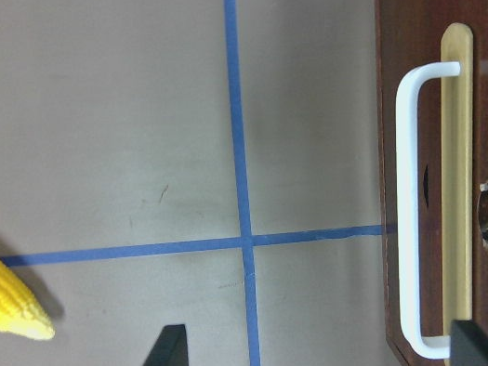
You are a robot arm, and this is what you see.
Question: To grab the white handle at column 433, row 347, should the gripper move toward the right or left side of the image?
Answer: right

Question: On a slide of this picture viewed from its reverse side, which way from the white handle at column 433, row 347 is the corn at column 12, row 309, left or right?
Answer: right

